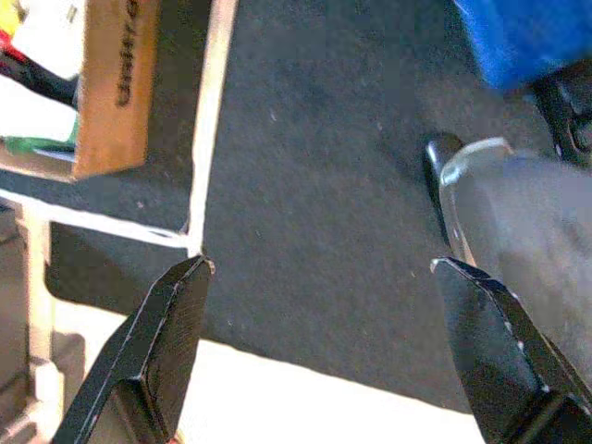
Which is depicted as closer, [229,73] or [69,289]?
[229,73]

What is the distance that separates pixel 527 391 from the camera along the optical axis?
0.225 feet

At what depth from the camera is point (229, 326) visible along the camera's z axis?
73.2cm

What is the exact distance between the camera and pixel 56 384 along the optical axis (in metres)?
0.830

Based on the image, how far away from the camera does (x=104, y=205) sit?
0.714m

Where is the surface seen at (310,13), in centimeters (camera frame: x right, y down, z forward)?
(1.8, -31.7, 57.1)

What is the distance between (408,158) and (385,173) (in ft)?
0.139

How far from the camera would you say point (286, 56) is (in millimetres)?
592

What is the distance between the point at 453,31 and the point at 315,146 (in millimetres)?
260

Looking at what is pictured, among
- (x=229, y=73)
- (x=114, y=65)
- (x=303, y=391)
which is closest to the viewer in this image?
(x=114, y=65)

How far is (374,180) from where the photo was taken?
0.611 m

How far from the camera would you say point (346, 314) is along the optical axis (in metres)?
0.678

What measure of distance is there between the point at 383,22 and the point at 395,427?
2.379ft

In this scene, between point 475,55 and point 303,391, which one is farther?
point 303,391

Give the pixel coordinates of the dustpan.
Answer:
(528, 38)

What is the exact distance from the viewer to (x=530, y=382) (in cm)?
6.8

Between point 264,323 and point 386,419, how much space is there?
12.07 inches

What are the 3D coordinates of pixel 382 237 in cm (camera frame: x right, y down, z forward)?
(14.1, 2.7, 63.1)
